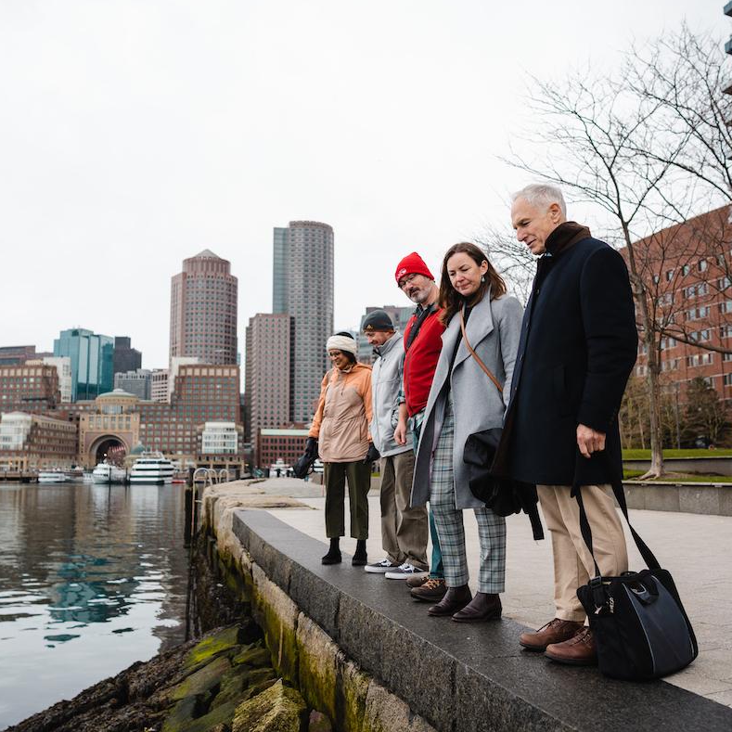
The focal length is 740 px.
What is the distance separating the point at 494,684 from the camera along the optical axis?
2.37 metres

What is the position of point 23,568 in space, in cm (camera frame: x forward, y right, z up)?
(1763, -803, -474)

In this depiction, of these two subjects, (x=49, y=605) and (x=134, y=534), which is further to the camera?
(x=134, y=534)

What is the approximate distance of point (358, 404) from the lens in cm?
556

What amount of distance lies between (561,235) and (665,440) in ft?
151

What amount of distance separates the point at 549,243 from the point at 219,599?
8175 mm

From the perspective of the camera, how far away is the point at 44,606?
13264mm

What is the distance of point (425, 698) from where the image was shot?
9.40ft

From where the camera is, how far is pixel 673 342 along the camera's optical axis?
66505 millimetres

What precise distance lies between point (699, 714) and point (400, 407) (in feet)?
8.70

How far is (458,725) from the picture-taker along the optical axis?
2567mm

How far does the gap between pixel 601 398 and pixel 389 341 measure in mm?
2577

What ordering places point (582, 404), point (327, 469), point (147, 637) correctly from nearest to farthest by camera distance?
point (582, 404), point (327, 469), point (147, 637)

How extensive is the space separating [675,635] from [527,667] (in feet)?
1.68

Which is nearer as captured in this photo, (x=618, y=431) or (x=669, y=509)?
(x=618, y=431)

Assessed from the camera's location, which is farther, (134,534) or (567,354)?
(134,534)

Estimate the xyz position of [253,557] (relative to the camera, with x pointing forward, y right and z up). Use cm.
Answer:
(804, -121, -206)

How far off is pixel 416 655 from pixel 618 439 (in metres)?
1.18

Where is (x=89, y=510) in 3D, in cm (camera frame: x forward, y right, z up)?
(4362, -1611, -843)

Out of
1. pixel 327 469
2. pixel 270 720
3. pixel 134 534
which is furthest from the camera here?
pixel 134 534

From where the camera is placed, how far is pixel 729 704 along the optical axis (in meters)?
2.23

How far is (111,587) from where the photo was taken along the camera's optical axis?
1529 centimetres

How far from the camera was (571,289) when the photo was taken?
2837 millimetres
